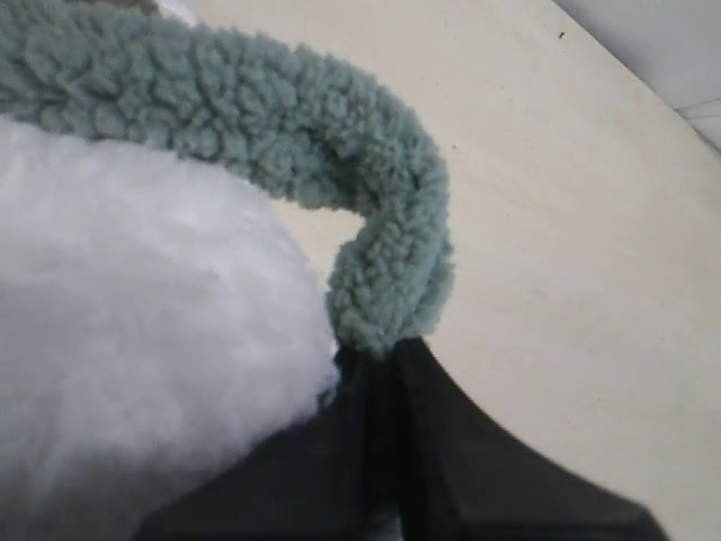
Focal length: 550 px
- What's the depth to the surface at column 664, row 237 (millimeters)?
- 550 millimeters.
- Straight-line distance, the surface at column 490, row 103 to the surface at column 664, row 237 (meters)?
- 0.259 meters.
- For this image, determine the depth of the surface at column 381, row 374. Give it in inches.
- 4.3 inches.
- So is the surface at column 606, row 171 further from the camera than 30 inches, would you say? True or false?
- False.
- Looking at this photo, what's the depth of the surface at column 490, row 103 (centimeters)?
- 41.9 centimeters.
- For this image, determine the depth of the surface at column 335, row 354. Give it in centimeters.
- 10.5 centimeters.
